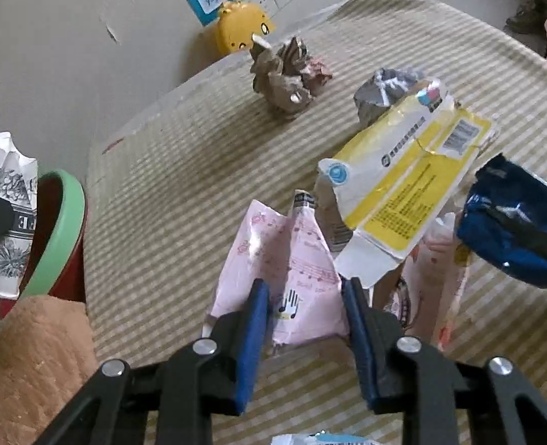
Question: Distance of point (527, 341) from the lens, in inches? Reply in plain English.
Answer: In camera coordinates, point (527, 341) has a depth of 4.9in.

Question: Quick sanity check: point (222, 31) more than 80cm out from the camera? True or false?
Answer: False

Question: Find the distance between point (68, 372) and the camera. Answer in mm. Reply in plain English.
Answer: Relative to the camera, point (68, 372) sits at a depth of 190mm.

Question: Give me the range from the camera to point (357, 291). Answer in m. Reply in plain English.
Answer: The z-distance from the camera to point (357, 291) is 0.105m.

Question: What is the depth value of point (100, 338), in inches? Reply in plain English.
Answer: In this image, the depth of point (100, 338) is roughly 9.3in.

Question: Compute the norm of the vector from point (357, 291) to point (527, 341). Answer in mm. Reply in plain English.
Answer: The vector from point (357, 291) to point (527, 341) has a length of 124mm.

